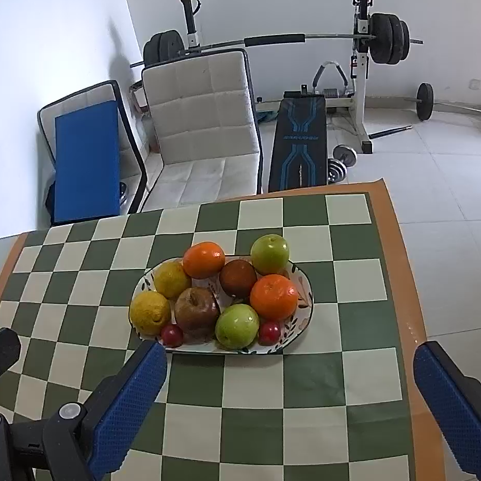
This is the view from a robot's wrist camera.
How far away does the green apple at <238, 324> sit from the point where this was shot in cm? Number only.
37.6
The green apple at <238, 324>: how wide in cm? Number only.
5.4
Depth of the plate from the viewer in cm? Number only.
41.4
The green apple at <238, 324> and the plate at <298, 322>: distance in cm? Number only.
8.3
